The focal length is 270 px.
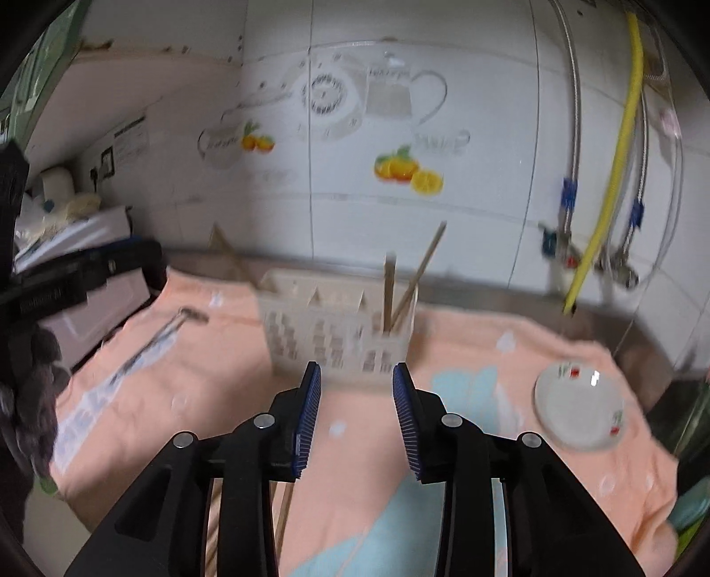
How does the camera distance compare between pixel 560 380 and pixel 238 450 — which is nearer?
pixel 238 450

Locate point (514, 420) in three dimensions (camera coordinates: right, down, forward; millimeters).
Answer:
(226, 166, 310)

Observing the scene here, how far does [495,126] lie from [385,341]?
0.325m

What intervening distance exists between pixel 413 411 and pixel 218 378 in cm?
37.1

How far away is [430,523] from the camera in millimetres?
206

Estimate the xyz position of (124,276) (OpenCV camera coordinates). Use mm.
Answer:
(-513, -57, 449)

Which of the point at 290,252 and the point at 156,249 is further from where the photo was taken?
the point at 290,252

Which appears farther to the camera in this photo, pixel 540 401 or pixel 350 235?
pixel 350 235

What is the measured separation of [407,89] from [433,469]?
0.400 meters

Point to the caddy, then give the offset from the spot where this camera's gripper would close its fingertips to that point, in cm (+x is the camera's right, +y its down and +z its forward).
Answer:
(329,328), offset (-3.0, -0.6, 17.9)

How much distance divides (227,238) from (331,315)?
320 mm

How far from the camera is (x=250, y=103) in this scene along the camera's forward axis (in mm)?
331

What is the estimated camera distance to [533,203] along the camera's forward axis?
12.39 inches

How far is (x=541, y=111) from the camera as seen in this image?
0.238 metres

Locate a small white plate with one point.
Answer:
[577,406]

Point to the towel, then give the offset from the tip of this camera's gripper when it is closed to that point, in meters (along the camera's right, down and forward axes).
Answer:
(488, 355), offset (0.225, 0.053, 0.284)

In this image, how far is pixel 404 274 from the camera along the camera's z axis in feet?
1.383

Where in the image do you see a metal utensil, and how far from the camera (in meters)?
[178,324], 0.455 meters

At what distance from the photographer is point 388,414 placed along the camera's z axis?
33.6cm

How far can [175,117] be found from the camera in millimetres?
358

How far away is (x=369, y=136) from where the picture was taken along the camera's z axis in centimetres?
33.2
